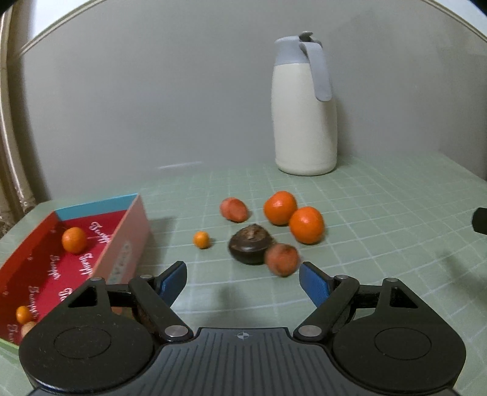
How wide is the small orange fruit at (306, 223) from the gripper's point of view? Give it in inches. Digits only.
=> 1.5
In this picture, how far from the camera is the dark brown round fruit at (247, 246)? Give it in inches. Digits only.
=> 8.5
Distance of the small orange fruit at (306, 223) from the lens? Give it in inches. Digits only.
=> 8.9
